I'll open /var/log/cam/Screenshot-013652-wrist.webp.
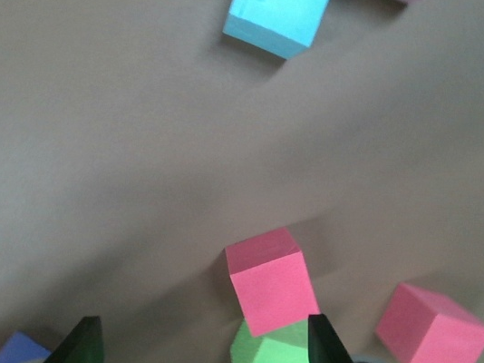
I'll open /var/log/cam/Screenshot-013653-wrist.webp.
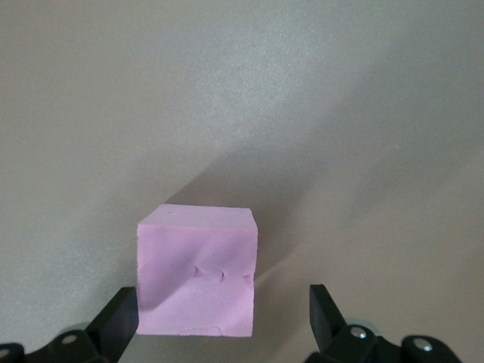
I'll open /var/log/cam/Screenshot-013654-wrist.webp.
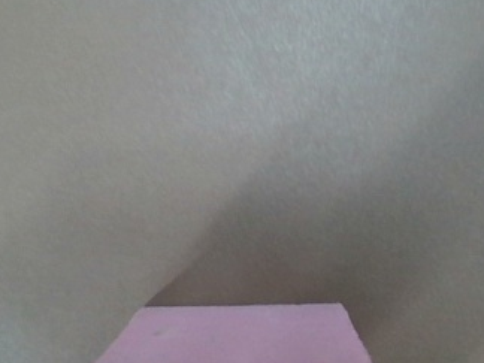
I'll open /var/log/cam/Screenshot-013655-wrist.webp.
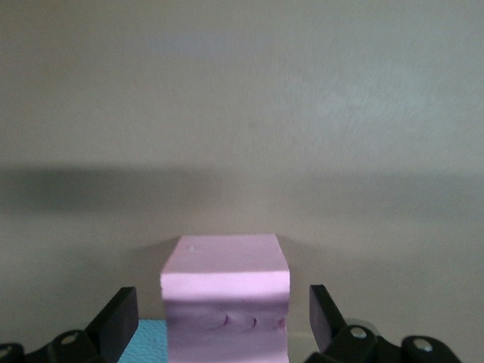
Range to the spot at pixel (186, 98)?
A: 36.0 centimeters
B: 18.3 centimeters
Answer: B
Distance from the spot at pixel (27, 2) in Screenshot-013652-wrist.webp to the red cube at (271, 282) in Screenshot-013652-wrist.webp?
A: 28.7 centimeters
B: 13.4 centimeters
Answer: A
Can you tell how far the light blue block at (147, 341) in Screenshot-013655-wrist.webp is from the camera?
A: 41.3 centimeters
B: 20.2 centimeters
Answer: B
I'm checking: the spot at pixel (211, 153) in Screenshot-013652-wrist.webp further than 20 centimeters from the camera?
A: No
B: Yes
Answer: B
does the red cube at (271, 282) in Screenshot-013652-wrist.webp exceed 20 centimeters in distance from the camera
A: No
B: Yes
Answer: B
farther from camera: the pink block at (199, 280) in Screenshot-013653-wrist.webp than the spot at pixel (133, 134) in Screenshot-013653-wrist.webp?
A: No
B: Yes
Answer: A
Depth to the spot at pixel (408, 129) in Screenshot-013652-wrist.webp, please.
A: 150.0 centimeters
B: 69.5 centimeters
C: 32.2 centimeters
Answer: C
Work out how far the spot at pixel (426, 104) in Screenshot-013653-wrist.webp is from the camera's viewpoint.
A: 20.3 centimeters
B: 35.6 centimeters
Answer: A
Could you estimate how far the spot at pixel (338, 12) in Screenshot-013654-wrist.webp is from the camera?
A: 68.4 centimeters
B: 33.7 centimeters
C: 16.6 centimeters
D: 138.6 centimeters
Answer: C
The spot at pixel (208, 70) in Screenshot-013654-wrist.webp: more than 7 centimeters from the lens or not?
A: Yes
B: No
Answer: A
